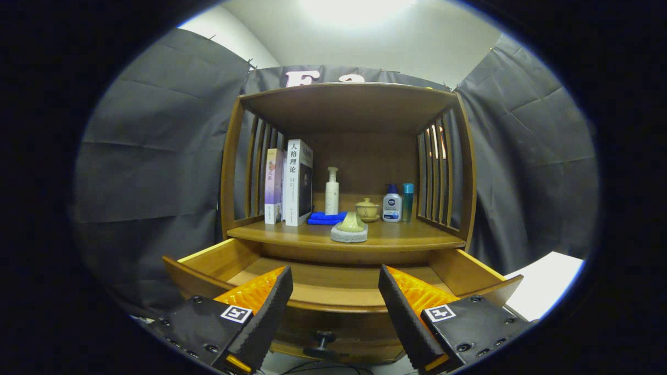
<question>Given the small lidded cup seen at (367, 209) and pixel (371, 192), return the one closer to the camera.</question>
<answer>the small lidded cup seen at (367, 209)</answer>
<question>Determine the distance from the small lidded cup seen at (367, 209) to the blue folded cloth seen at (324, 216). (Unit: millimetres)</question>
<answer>135 mm</answer>
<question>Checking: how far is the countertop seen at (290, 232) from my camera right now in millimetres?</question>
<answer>390 mm</answer>
